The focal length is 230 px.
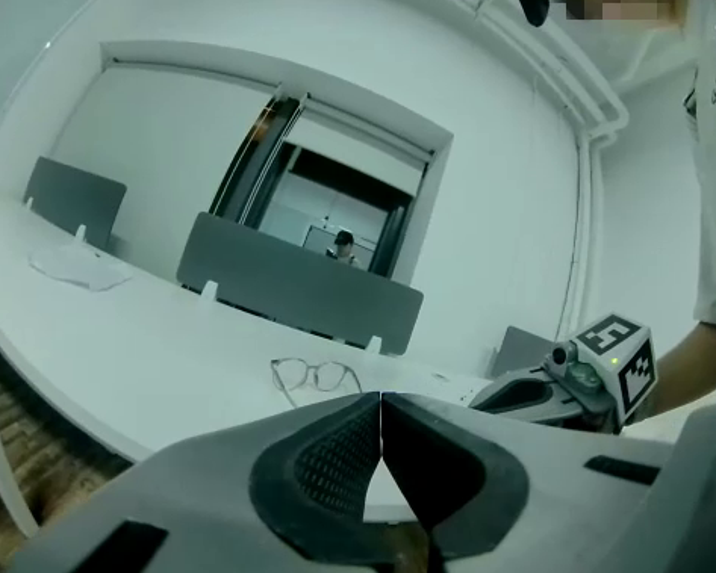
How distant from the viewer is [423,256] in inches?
35.20

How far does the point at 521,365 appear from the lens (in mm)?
879

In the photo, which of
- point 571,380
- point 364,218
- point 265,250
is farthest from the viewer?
point 364,218

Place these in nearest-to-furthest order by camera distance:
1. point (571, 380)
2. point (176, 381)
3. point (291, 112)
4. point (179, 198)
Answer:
1. point (571, 380)
2. point (176, 381)
3. point (179, 198)
4. point (291, 112)

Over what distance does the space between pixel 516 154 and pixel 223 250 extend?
155.0 centimetres

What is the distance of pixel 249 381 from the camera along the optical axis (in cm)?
32.5

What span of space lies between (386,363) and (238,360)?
45.6 centimetres

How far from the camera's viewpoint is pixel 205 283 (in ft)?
2.232

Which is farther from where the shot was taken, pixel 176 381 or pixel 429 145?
pixel 429 145

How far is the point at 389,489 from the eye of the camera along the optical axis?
7.51 inches

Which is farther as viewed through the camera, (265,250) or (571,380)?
(265,250)

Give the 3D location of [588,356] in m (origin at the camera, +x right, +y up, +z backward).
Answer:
(0.216, -0.068, -0.151)

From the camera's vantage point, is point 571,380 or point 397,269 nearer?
point 571,380

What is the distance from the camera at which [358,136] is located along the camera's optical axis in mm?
1054

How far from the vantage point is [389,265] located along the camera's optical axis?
3.776 ft

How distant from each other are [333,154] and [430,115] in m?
0.513

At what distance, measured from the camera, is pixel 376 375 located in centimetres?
55.5

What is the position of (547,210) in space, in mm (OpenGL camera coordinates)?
(1161, 473, -1101)

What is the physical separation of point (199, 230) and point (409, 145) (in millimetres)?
1061

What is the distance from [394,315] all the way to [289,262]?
1.295 feet

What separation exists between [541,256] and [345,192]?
4.053ft

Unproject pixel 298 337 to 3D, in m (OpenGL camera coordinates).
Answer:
(-0.178, -0.154, -0.674)

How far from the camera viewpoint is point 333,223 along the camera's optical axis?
135.7cm
